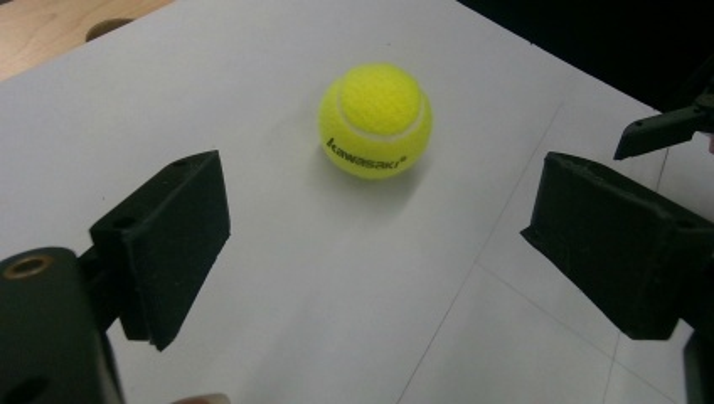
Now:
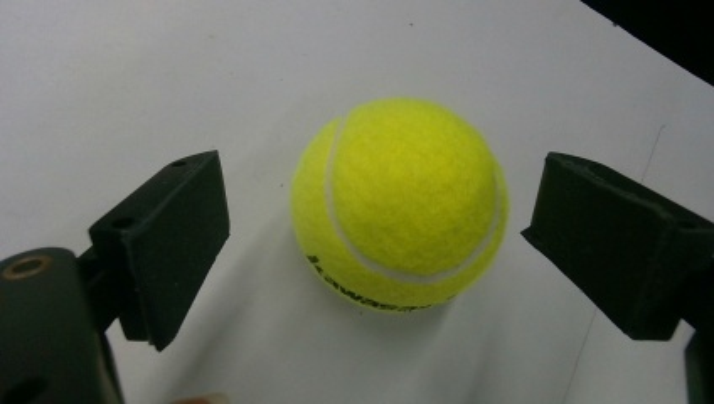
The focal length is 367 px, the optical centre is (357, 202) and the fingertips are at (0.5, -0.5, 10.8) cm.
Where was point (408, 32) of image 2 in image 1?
[386, 48]
